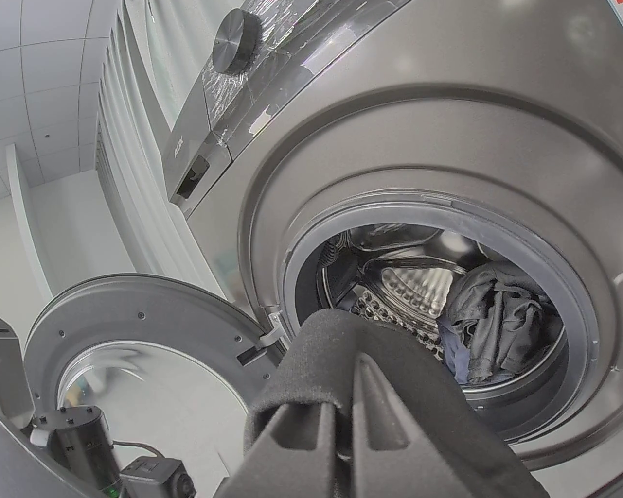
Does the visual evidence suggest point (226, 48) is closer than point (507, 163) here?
No

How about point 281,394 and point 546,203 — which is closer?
point 281,394

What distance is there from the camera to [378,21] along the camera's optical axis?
111 mm

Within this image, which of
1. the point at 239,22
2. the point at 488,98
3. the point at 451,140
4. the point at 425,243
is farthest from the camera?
the point at 425,243

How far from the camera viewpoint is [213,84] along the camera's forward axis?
0.735 ft

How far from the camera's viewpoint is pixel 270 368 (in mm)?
329

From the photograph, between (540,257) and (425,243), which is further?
(425,243)

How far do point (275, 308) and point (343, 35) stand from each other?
1.033 feet

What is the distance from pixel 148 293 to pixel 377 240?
0.435 metres

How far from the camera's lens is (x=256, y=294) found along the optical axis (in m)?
0.357

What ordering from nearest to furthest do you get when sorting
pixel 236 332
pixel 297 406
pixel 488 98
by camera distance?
pixel 297 406 < pixel 488 98 < pixel 236 332

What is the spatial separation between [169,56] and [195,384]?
59.34 inches

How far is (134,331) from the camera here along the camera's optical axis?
0.977 ft

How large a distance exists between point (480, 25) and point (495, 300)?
0.356 m

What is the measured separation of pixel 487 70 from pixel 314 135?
128 mm

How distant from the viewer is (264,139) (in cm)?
21.0

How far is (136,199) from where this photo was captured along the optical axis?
1.741m

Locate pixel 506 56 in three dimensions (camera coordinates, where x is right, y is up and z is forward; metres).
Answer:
(0.099, 0.097, 0.083)

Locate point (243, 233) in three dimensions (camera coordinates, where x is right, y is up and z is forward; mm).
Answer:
(-82, 18, 303)

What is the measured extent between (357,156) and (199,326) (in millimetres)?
284

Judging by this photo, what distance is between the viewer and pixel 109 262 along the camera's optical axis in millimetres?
2975

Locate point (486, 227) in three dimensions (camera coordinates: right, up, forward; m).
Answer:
(0.107, 0.011, 0.133)

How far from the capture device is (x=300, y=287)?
28.9 cm
